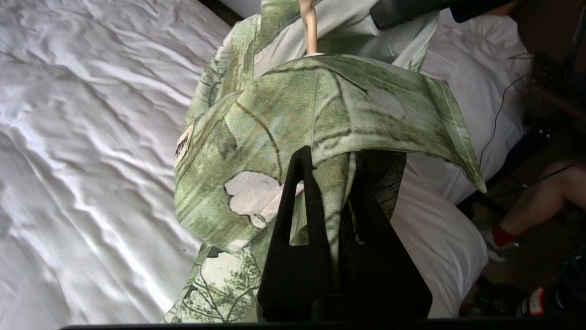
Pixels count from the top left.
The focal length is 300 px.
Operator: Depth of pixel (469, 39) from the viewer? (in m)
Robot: 1.337 m.
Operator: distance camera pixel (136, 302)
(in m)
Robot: 0.322 m.
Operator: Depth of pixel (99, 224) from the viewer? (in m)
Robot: 0.364 m.
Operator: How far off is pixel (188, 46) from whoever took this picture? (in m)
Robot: 0.693 m.
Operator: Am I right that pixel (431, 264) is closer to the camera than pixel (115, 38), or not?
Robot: Yep.
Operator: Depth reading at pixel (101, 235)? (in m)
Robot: 0.356 m.
